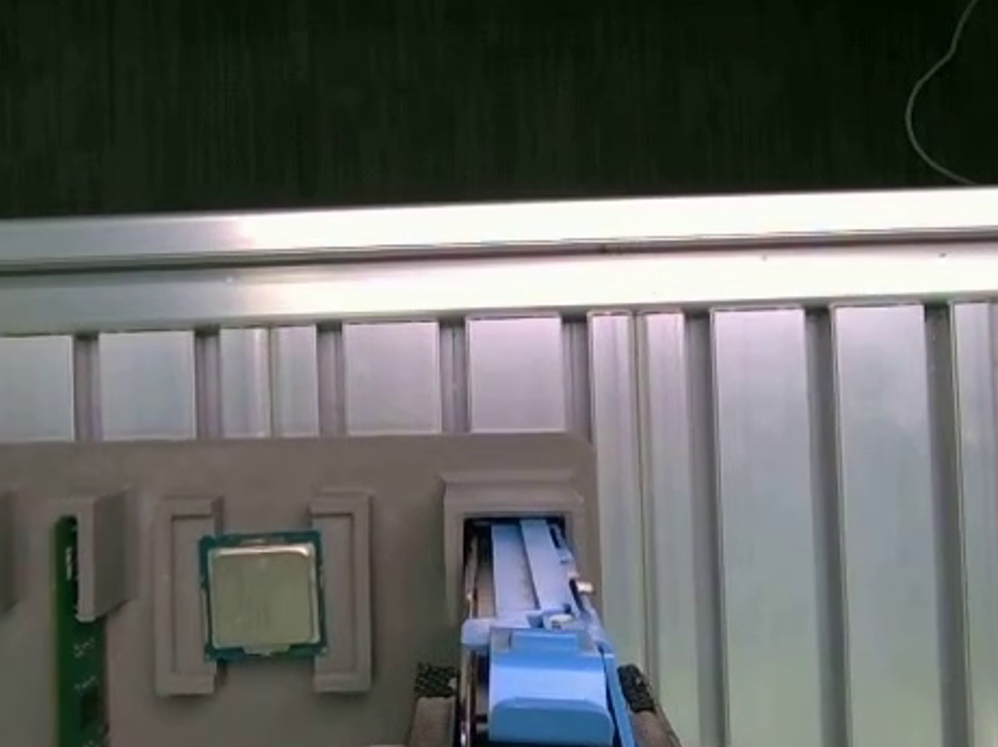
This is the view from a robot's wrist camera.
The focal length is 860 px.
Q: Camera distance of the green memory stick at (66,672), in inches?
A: Maybe 9.7 in.
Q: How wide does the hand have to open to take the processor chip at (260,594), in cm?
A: Around 3.5 cm across.
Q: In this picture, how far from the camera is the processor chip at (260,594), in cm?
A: Looks like 25.5 cm.
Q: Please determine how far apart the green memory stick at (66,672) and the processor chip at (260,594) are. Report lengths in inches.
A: That's roughly 2.3 in.
